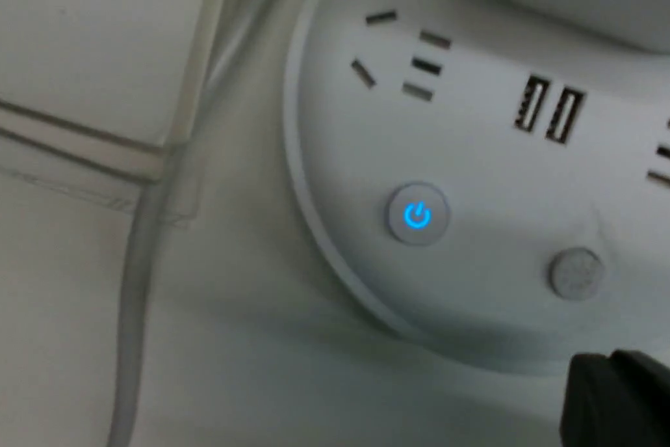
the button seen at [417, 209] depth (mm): 144
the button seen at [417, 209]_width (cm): 1.5
